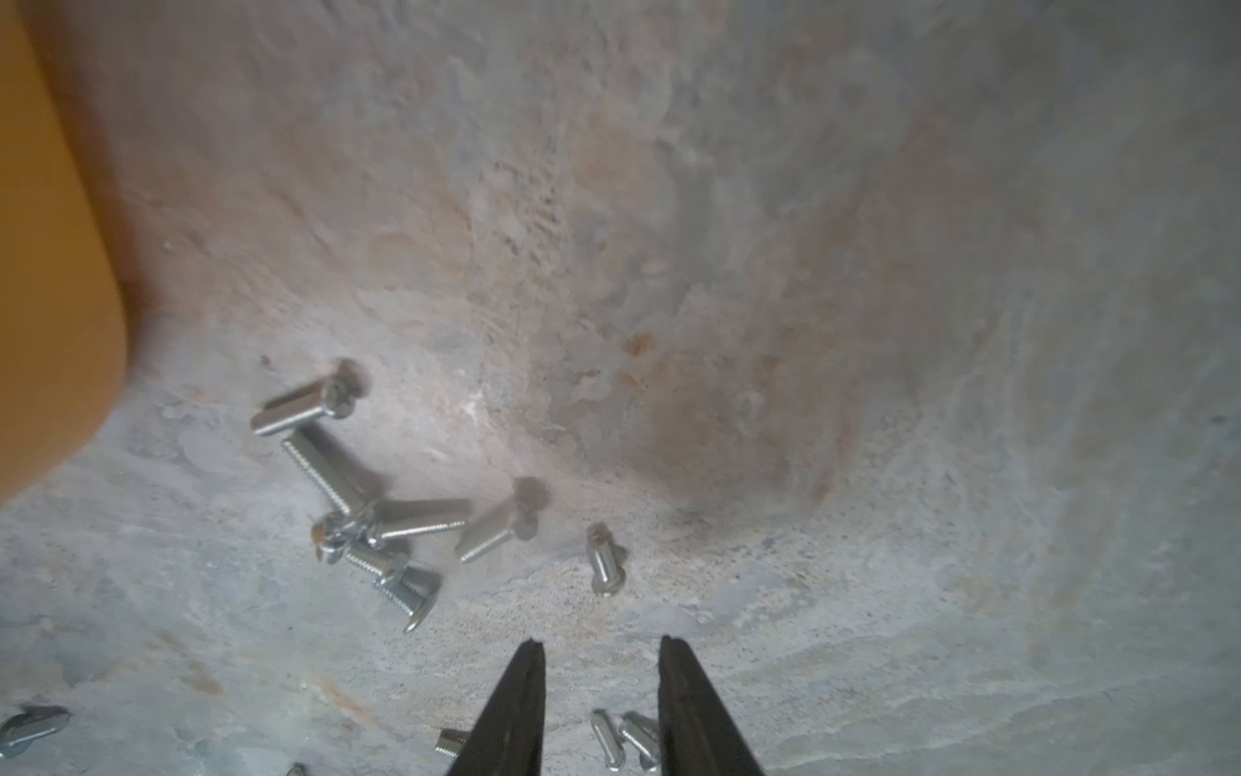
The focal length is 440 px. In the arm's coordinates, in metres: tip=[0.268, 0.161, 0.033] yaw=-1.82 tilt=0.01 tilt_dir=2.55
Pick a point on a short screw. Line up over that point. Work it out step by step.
Short screw: at (329, 402)
Spot straight below the gripper: (605, 574)
Gap right in the picture ≈ -0.054 m
Gap up in the picture ≈ 0.051 m
Picture right, in the arm's axes = (cos(yaw), sin(yaw)) = (cos(-1.82), sin(-1.82)) = (-0.247, -0.969)
Picture up, in the arm's axes = (-sin(yaw), cos(yaw)) = (0.969, -0.247)
Move = gap right * picture right + gap up * picture up = -0.054 * (-0.247, -0.969) + 0.051 * (0.969, -0.247) = (0.063, 0.040) m
Goal = tip + move = (0.268, 0.161) + (0.063, 0.040) = (0.331, 0.201) m
Length of the move = sqrt(0.063^2 + 0.040^2) = 0.075 m
Lined up already (within 0.02 m)? 0.075 >= 0.02, so no
